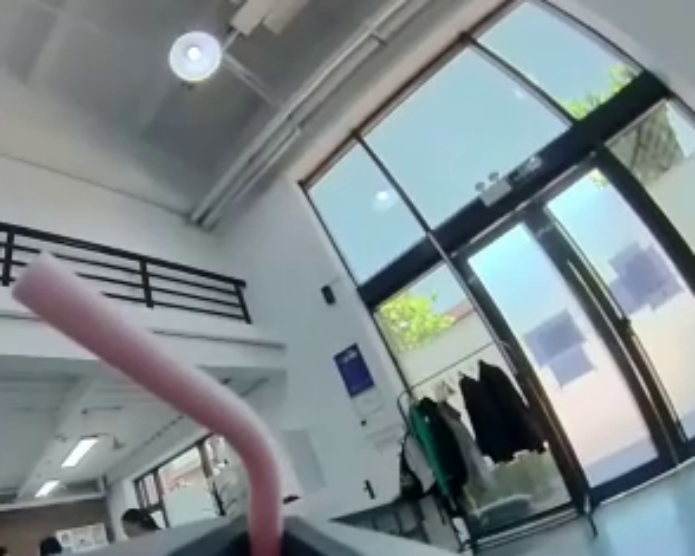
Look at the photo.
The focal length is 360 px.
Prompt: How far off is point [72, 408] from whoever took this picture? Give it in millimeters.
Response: 2463mm.

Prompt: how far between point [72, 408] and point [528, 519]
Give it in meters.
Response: 4.068m.

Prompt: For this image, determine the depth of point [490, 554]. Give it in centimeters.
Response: 223.9cm.

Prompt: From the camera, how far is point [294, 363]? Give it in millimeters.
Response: 3568mm.

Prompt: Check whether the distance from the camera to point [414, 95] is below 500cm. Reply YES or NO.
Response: YES.

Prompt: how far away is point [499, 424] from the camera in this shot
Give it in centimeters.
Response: 233.0cm.

